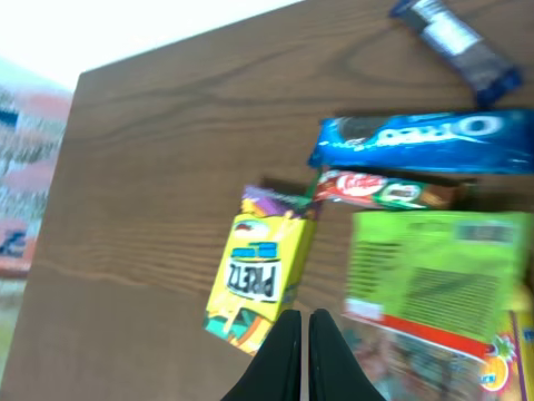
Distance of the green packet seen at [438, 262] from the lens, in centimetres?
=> 25.4 centimetres or so.
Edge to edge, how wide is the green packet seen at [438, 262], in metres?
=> Maybe 0.121 metres.
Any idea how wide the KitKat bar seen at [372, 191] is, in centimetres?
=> Around 2.6 centimetres across.
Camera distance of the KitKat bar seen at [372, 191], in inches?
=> I'd say 12.1 inches.
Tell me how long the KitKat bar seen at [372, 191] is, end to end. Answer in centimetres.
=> Roughly 12.0 centimetres.
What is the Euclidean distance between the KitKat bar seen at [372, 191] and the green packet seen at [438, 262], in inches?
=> Around 3.3 inches, point to point.
